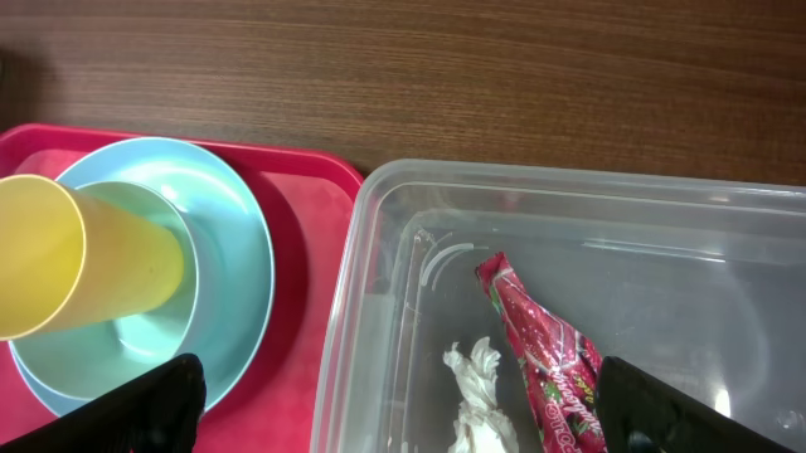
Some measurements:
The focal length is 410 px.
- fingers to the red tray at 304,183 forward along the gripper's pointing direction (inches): 7.1
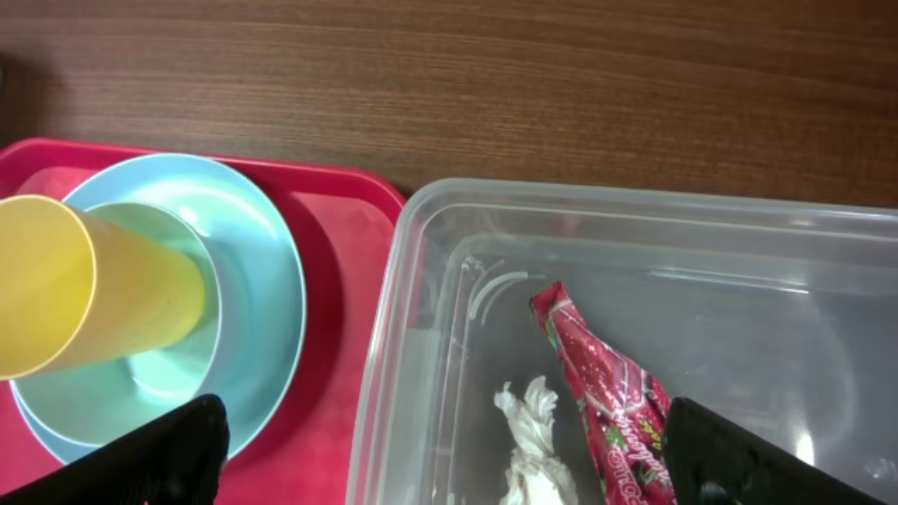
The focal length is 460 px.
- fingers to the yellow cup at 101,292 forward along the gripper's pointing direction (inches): 3.3
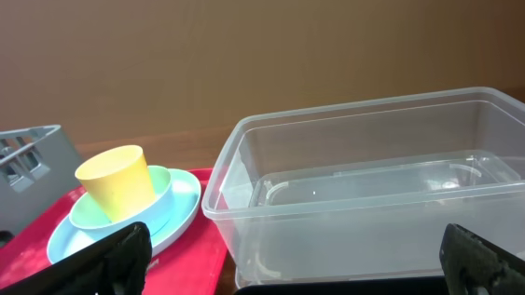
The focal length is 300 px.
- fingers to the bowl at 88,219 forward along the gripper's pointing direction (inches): 7.9
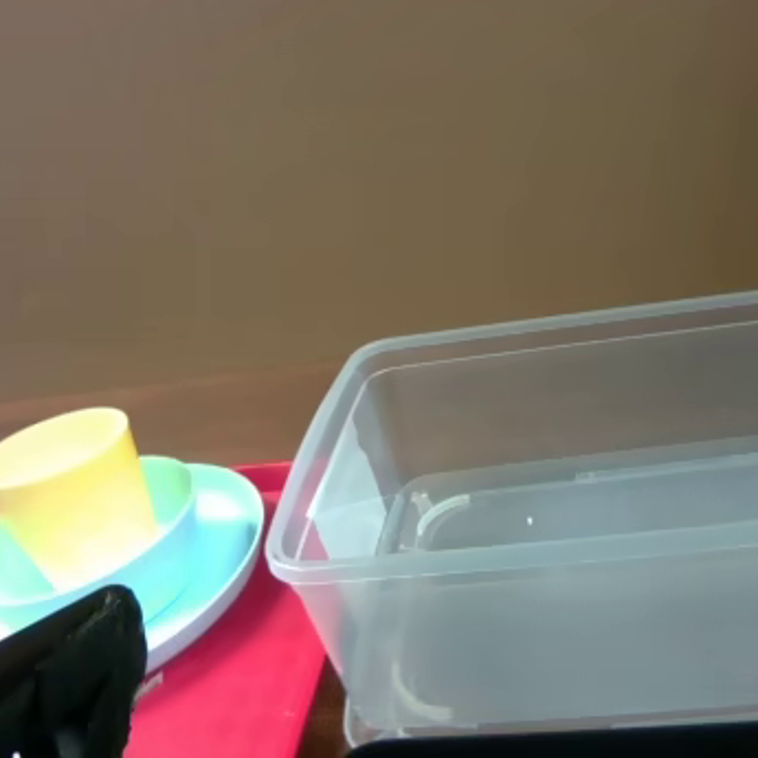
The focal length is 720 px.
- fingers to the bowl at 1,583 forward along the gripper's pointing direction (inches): 7.9
